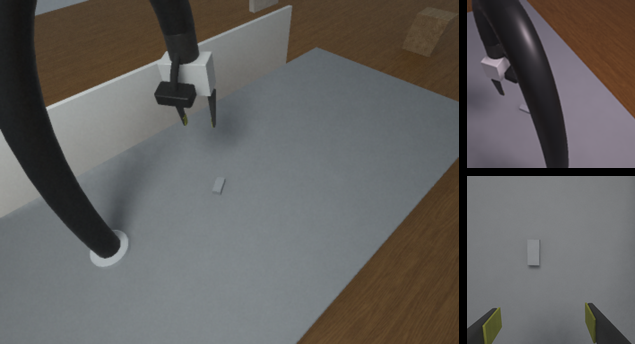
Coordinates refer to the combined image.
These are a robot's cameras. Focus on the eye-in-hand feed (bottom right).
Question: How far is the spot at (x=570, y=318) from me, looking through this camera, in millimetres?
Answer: Close to 320 mm.

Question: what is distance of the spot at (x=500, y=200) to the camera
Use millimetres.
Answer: Somewhere near 291 mm.

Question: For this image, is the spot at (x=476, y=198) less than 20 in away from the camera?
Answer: Yep

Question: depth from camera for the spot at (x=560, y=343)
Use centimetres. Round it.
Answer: 33 cm from the camera.

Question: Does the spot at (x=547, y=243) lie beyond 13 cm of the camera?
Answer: Yep

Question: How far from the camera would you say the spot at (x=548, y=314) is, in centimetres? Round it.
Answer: Depth: 32 cm.

